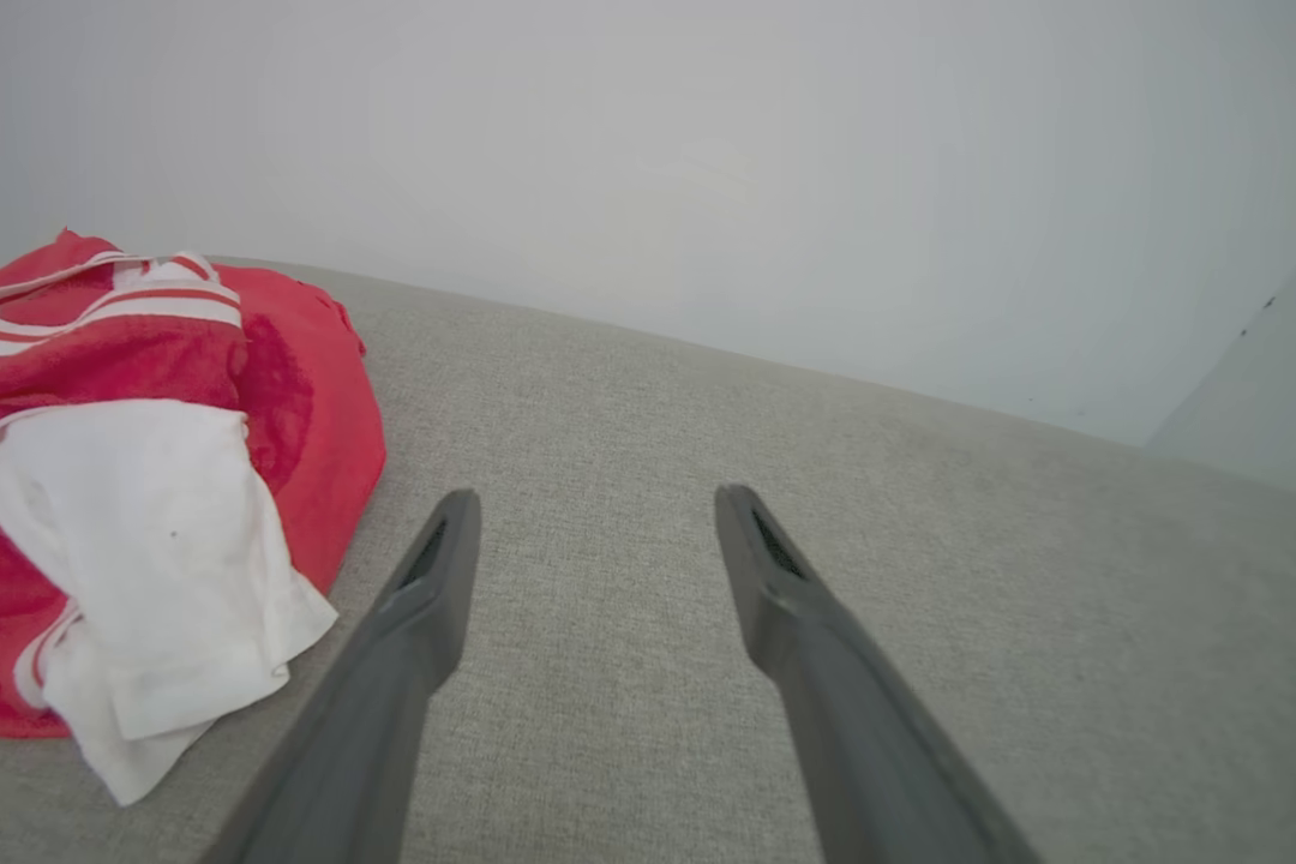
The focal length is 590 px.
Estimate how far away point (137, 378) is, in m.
0.191
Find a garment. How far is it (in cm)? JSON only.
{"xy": [106, 397], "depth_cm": 18.6}
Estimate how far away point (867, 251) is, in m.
0.563
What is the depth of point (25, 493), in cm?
15.5
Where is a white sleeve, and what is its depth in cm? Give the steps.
Location: (117, 484)
Edge pixels: (73, 405), (217, 717)
Size in the image = sqrt((217 - 73)^2 + (717 - 405)^2) = 344 px
Real size: about 10.0 cm
Depth = focal length * real size / size in the image = 590 * 10.0 / 344 = 17.2 cm
